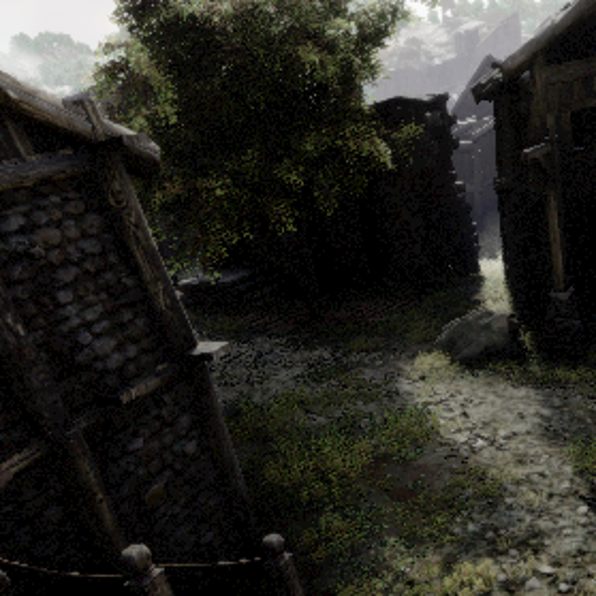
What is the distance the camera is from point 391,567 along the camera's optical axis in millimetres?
10093

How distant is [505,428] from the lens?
1326 cm

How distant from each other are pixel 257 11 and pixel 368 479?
1204cm

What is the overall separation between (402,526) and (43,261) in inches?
260

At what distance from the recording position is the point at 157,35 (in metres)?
21.4

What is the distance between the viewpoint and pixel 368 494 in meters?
11.8

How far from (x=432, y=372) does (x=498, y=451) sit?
4571 millimetres

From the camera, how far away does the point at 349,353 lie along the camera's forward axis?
19.5 m

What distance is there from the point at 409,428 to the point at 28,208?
779cm

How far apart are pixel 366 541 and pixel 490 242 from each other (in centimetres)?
2725

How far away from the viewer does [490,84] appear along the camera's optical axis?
1962 cm

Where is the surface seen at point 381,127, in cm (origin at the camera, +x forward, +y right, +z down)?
(2501, 306, -564)

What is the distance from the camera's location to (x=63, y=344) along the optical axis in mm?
8917

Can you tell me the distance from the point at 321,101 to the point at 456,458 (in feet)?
38.7

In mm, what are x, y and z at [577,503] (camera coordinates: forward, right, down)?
(10507, 4693, 3390)

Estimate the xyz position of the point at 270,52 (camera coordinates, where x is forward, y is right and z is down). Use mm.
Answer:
(18592, -476, -5760)

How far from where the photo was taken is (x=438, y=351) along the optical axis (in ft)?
58.3

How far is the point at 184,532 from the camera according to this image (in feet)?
33.2
